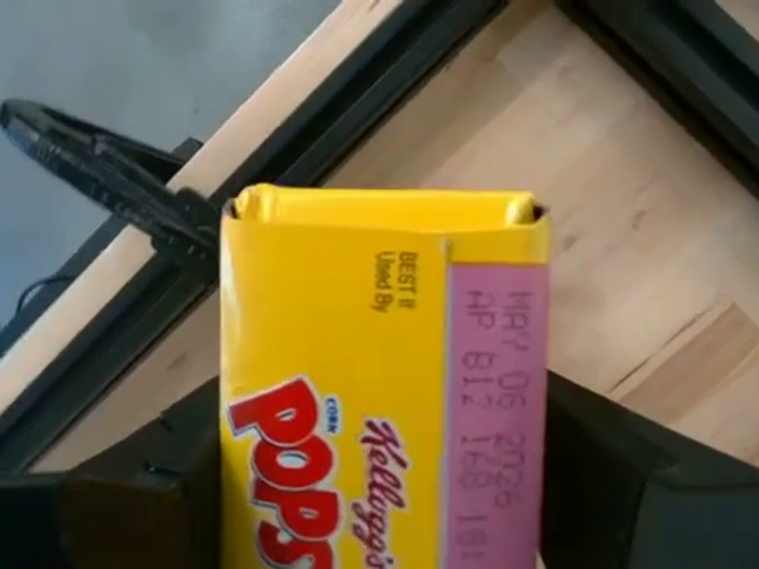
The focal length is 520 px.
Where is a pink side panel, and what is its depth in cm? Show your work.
Pixel: (497, 380)
Edges: (446, 415), (543, 418)
Span in the image = √((543 − 446)² + (418 − 415)²) = 97 px
Real span ≈ 1.2 cm
Depth = focal length × real span ÷ span in the image = 520 × 1.2 ÷ 97 = 6.4 cm
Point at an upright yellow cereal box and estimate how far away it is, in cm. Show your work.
Pixel: (377, 394)
Edges: (220, 376), (546, 376)
Span in the image = 546 − 220 = 326 px
Real span ≈ 3.9 cm
Depth = focal length × real span ÷ span in the image = 520 × 3.9 ÷ 326 = 6.2 cm
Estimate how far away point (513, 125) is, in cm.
18.2
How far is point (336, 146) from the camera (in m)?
0.18
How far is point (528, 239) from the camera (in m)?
0.06
